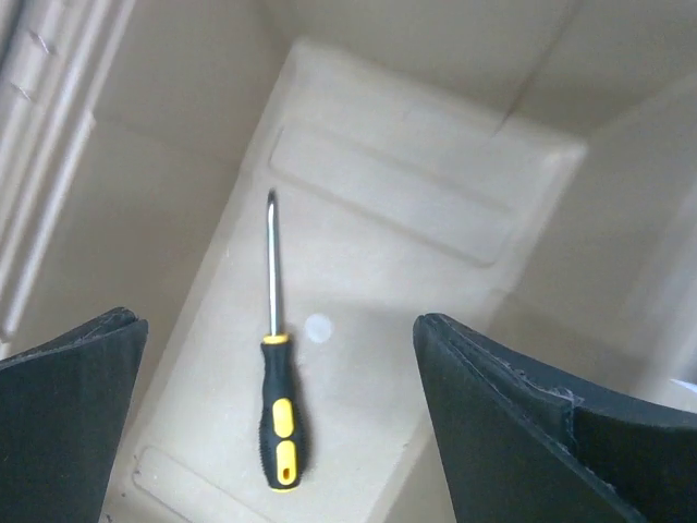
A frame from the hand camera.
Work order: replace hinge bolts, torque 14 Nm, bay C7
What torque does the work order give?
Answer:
14 Nm
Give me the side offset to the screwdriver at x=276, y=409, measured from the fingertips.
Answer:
Left 0.003 m.
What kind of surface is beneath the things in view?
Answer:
It is the pale, smooth floor of a bin or box with raised sides.
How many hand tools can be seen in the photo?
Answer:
one
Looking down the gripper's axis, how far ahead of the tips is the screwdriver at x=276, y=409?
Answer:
0.038 m.
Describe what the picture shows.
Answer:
A screwdriver with a black and yellow handle lies in a pale bin, with two dark gripper fingers reaching in from the bottom corners.
